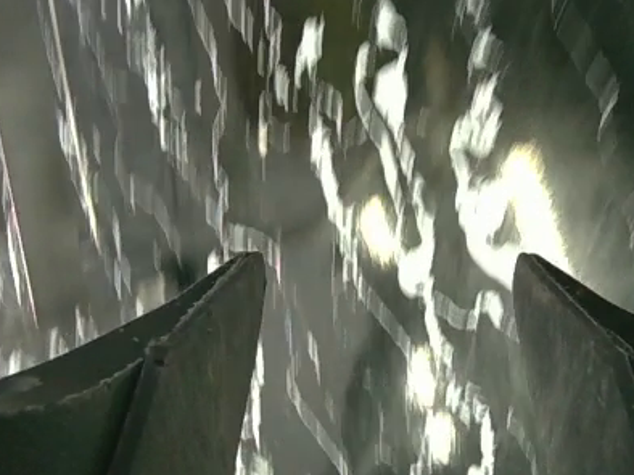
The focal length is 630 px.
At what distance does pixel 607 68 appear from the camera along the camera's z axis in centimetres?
20.6

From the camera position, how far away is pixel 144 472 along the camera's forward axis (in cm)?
8.2

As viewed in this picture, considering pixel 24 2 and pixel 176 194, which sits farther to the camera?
pixel 24 2

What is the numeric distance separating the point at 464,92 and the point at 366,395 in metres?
0.157

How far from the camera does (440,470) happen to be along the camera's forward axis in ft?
0.978

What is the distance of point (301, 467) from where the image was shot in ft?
1.178

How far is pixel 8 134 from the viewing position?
472 mm

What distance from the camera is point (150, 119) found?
36.9 centimetres

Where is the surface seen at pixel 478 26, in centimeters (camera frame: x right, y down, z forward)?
(6.2, -8.1, 23.2)

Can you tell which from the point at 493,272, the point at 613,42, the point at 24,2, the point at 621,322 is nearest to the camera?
the point at 621,322

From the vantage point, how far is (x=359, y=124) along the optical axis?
10.95 inches

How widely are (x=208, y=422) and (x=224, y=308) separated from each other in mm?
20

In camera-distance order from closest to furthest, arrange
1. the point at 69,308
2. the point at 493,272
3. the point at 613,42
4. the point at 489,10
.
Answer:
the point at 613,42 < the point at 489,10 < the point at 493,272 < the point at 69,308

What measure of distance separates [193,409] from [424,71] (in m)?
0.188

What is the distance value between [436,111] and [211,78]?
13.3 cm

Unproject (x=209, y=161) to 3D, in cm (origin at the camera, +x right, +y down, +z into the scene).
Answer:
(-5.7, -4.1, 34.5)

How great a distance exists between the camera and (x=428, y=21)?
0.802ft

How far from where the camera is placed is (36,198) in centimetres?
46.8

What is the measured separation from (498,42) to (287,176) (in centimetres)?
12.6

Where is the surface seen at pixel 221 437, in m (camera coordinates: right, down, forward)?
(-0.016, 0.035, 0.115)

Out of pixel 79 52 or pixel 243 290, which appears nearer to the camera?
pixel 243 290

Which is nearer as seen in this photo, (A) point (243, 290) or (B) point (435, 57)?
(A) point (243, 290)
